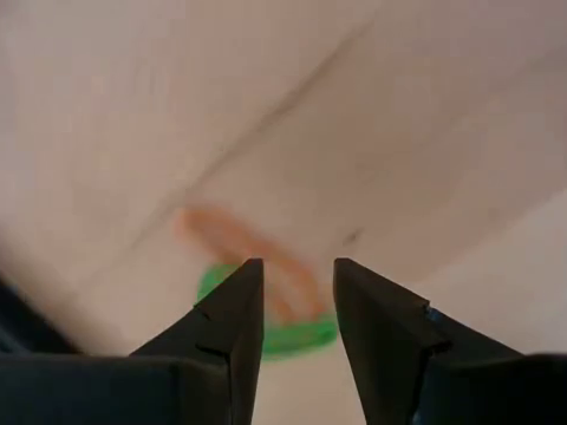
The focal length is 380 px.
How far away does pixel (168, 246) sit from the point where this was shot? Its depth is about 16.8 cm.
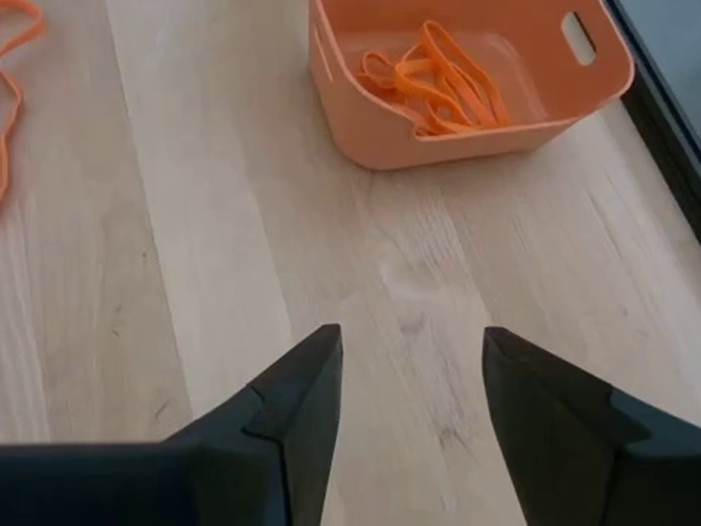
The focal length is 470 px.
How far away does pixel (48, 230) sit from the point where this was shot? Its depth is about 19.7 cm.
